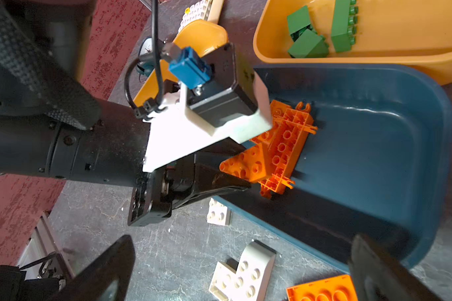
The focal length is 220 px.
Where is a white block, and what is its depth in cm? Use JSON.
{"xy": [219, 212], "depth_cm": 30.3}
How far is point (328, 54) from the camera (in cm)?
30.6
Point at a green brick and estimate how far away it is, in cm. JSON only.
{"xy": [309, 46], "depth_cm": 29.0}
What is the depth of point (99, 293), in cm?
7.2
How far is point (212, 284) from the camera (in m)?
0.27
